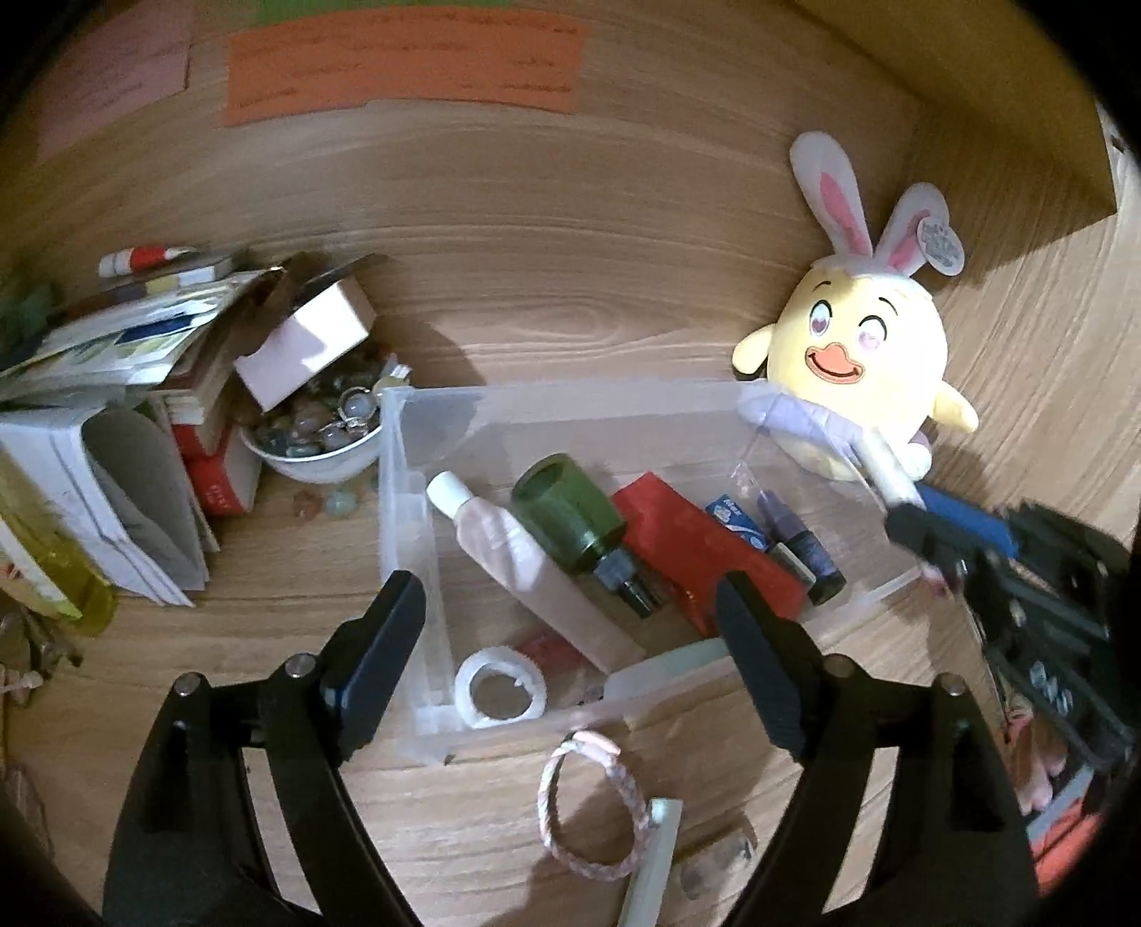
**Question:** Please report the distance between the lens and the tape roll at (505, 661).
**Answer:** Around 16.7 centimetres.

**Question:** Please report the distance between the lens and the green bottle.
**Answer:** Around 21.7 centimetres.

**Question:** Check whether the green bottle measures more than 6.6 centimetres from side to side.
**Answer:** No.

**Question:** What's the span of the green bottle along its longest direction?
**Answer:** Around 9.8 centimetres.

